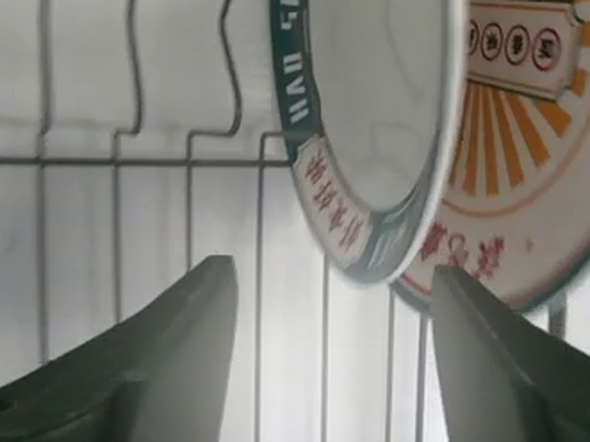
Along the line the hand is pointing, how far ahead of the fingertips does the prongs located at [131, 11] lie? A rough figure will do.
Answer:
18 cm
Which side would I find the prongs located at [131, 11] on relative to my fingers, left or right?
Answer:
left
